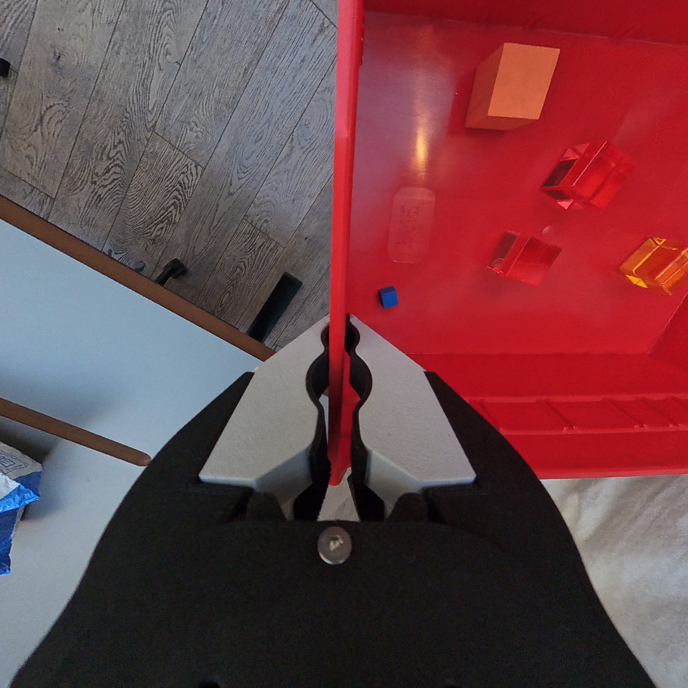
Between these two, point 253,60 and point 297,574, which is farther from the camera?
point 253,60

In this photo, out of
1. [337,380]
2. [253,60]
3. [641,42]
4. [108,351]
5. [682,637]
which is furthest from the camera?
[253,60]

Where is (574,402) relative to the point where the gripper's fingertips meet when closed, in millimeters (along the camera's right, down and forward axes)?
(149, 52, 33)

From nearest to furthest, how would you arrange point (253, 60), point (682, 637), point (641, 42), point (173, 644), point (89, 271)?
point (173, 644), point (641, 42), point (89, 271), point (682, 637), point (253, 60)

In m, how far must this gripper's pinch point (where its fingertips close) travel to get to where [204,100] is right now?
1.08

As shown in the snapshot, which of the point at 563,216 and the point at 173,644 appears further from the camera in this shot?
the point at 563,216

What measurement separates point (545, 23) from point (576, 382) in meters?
0.20

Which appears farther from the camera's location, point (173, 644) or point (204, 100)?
point (204, 100)

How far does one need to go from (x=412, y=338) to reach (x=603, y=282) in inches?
5.51

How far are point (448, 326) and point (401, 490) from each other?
16.6 cm

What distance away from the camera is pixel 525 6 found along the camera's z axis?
0.12 meters

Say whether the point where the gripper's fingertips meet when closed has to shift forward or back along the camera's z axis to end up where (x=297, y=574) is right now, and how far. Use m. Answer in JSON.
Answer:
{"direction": "back", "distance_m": 0.106}

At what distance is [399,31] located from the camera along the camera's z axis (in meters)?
0.14

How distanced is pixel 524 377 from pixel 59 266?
1.157 feet

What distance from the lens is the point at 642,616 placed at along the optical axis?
45.1 cm

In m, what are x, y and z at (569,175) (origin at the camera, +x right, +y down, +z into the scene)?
(0.126, -0.094, 0.161)

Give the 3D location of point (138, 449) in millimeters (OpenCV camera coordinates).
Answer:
(-210, 108, 295)

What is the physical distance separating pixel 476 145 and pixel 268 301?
3.257 ft

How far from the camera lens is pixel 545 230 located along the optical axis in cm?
18.5

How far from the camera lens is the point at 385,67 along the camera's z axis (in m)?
0.14

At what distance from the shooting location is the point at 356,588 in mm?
45

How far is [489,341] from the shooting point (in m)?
0.22

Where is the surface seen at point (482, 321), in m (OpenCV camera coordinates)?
(0.101, -0.016, 0.212)

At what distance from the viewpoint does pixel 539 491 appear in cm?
6.2

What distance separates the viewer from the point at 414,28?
0.446ft

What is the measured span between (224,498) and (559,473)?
0.538 feet

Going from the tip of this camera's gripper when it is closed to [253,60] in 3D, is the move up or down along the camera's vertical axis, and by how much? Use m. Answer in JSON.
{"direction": "up", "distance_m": 0.797}
